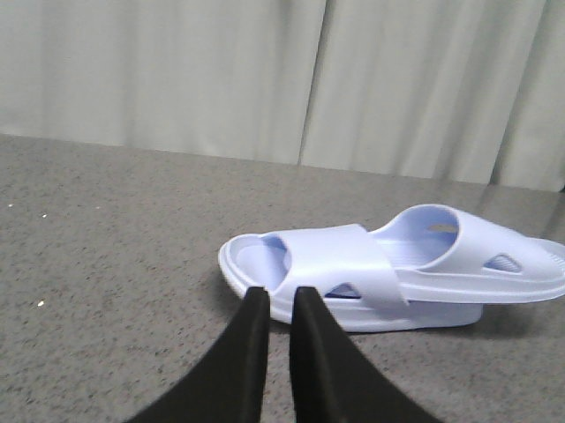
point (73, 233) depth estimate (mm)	381
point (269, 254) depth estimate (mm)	342
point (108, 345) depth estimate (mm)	277
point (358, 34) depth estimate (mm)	633
